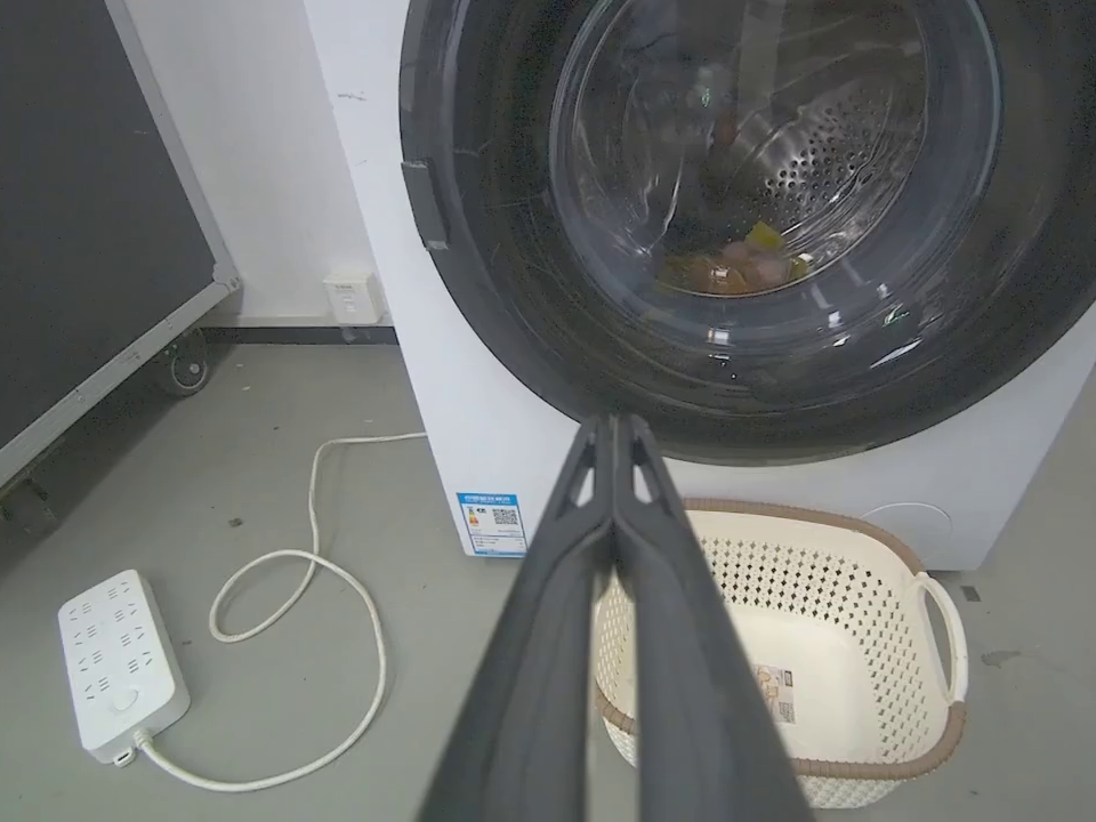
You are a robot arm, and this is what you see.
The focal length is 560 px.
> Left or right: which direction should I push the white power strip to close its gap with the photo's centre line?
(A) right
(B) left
A
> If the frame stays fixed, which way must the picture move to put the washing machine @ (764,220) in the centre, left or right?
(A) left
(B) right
A
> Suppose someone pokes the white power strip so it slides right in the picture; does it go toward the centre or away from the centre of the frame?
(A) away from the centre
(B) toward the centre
B
